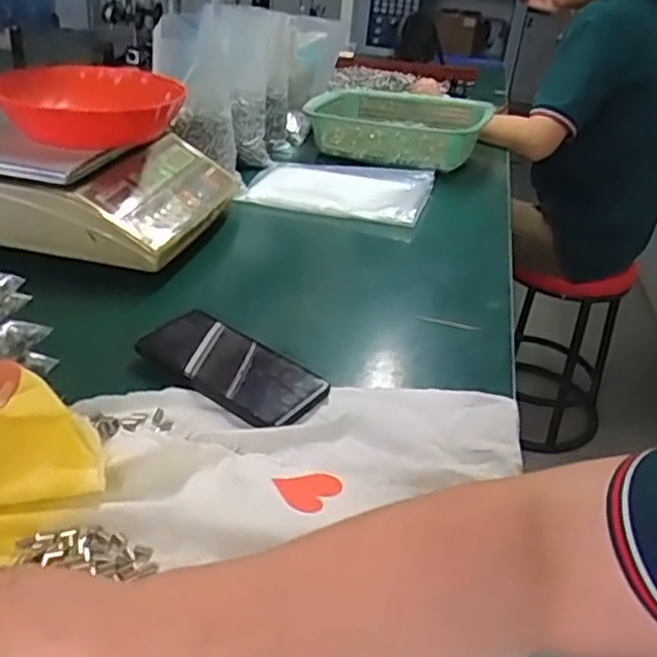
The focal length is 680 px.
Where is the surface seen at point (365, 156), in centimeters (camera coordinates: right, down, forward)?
(6.1, -28.7, 114.2)

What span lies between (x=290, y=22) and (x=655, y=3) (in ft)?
2.202

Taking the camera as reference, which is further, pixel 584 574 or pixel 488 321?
pixel 488 321

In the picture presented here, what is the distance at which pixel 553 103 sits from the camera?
3.908 feet

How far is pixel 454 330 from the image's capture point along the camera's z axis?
0.686 meters

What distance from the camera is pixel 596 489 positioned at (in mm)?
328

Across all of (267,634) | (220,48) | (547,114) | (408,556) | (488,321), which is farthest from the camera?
(547,114)

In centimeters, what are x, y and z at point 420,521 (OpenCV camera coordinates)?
(4.6, 9.5, 33.8)

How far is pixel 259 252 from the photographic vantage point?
95.3 centimetres

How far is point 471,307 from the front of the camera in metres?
0.740

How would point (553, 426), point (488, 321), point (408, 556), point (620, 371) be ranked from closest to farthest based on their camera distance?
point (408, 556), point (488, 321), point (553, 426), point (620, 371)

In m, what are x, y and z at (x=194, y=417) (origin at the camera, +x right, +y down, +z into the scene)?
(-0.105, 0.070, 0.538)

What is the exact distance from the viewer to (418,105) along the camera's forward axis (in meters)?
1.234

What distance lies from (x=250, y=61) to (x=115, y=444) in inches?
29.41

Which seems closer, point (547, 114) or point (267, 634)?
point (267, 634)

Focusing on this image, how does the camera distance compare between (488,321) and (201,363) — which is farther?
(488,321)

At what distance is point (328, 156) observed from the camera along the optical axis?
1164 mm

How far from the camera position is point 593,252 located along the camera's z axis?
1.498 meters

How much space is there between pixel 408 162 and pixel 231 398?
0.642 metres

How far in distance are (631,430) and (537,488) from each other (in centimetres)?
186.8

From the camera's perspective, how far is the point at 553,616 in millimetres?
312

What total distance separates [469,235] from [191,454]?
0.572m

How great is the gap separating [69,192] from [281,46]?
585mm
